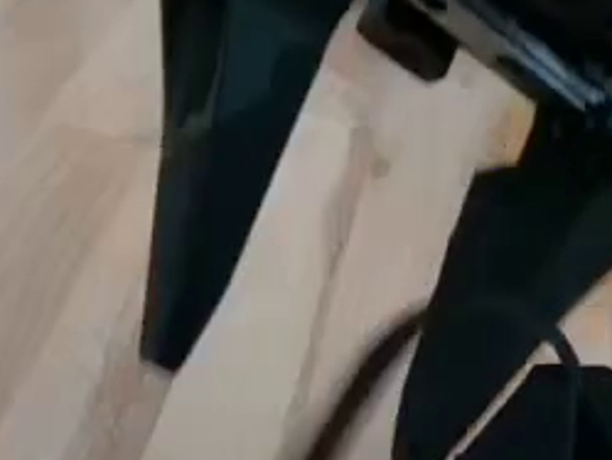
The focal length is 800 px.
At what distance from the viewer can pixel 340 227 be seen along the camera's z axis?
363mm

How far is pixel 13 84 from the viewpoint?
397mm

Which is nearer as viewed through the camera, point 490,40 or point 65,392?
point 490,40

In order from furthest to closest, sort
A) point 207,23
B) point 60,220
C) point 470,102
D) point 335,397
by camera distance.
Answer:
point 470,102 > point 60,220 > point 335,397 > point 207,23

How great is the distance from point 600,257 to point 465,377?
3.5 centimetres

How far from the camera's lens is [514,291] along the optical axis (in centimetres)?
14.5

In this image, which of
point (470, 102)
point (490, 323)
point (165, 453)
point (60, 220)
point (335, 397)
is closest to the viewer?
point (490, 323)

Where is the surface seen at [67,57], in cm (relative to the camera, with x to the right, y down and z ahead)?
(-10.9, -8.1, 41.6)

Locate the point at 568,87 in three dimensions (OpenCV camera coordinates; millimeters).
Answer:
(51, -28, 149)

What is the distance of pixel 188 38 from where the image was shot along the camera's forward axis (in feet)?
0.418

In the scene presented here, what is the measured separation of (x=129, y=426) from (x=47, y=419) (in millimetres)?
25

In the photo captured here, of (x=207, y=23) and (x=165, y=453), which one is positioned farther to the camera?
(x=165, y=453)

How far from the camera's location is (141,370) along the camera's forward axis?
30.2 centimetres

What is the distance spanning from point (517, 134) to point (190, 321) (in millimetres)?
332

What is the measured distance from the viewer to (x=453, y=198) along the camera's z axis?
38.7 centimetres

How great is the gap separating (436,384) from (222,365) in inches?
6.76

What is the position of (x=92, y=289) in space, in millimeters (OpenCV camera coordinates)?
(-77, 23, 324)

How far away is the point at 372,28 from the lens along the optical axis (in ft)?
0.518

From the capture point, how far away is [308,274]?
0.343m

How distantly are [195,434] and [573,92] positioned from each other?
0.190m

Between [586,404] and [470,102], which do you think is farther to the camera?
[470,102]

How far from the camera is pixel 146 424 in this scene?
28.8 cm

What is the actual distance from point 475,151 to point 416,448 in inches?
11.39
